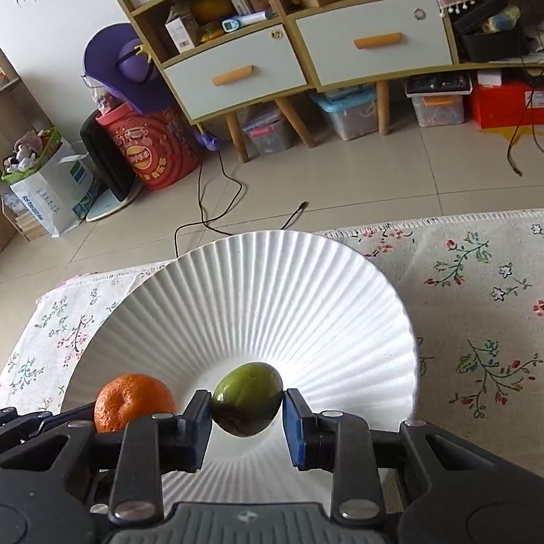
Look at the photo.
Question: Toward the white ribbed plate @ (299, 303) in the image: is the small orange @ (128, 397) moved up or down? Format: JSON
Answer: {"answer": "up"}

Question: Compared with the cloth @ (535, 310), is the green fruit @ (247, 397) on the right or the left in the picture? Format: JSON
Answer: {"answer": "left"}

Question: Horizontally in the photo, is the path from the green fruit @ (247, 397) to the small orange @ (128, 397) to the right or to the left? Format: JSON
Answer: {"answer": "left"}

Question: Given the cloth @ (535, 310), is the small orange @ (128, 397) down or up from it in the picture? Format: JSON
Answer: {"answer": "down"}

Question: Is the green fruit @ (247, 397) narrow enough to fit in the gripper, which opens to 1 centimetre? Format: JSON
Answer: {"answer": false}

